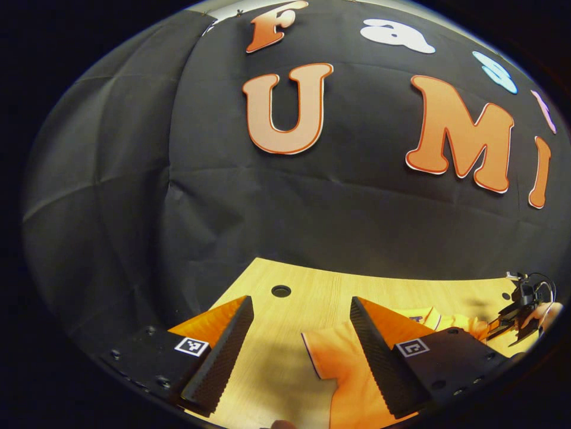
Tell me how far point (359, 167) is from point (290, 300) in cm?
42.5

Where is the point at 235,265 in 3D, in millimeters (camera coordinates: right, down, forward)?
(-185, 209, 657)

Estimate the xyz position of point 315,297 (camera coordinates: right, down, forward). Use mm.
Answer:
(76, 247, 455)

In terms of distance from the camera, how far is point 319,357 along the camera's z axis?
255 mm

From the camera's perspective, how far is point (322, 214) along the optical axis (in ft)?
1.75

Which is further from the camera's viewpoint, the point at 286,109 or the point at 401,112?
the point at 286,109

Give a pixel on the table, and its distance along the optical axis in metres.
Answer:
(309, 286), 0.505 metres

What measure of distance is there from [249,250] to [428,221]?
571 millimetres

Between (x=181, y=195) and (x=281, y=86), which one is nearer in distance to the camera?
(x=281, y=86)

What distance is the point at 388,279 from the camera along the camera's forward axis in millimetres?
483

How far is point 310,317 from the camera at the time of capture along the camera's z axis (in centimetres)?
38.1

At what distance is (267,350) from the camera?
284 millimetres

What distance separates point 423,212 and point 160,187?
2.617 ft

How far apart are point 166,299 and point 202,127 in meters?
0.71

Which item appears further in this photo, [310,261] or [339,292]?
[310,261]

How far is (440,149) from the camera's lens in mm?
329

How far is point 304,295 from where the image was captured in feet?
1.53

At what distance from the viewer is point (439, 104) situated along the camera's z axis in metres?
0.28
